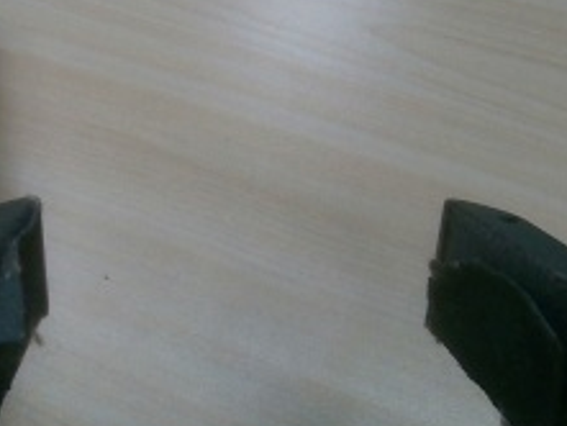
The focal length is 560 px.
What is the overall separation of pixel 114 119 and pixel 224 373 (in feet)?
0.295

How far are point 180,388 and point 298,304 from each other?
0.126ft

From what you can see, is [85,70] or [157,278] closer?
[157,278]

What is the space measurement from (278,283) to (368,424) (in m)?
0.041

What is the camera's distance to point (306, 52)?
20.6cm

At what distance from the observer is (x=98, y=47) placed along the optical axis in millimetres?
194

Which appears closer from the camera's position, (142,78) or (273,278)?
(273,278)

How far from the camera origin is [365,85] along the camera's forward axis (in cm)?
20.1

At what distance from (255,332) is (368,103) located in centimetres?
9.2

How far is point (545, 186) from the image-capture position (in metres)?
0.188

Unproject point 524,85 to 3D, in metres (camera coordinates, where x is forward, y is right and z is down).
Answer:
(0.211, 0.083, -0.045)

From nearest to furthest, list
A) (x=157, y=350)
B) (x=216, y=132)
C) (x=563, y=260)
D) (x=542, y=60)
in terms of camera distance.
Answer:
(x=563, y=260) < (x=157, y=350) < (x=216, y=132) < (x=542, y=60)

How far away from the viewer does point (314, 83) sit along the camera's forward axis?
0.650 feet

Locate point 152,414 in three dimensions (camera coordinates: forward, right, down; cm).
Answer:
(13.1, -3.1, 4.8)

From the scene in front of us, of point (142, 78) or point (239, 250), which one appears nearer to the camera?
point (239, 250)

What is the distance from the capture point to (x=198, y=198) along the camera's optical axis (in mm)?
165

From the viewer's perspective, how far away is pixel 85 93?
0.594 feet

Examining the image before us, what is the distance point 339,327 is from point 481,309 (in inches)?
2.57

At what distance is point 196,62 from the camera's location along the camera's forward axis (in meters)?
0.196

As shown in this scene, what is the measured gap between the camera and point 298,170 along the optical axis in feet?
0.579

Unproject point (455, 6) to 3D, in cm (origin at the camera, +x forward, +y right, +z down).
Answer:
(23.2, 6.7, -8.2)

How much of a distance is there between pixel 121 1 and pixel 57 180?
88 millimetres

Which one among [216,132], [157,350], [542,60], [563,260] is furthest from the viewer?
[542,60]
